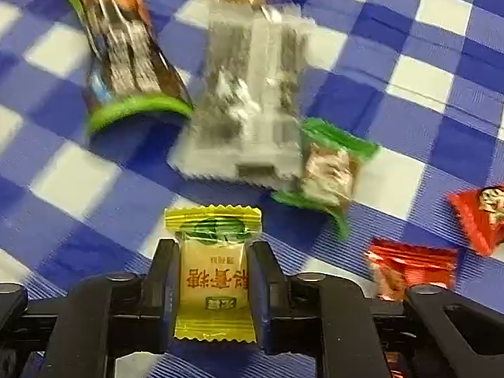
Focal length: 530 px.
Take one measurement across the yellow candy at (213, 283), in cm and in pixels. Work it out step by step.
True size ≈ 3.9 cm
Endpoints: (213, 205), (213, 342)
Size in the image = 342 - 205 = 137 px
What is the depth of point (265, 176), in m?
0.186
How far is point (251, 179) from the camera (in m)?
0.188
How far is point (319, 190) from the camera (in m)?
0.178
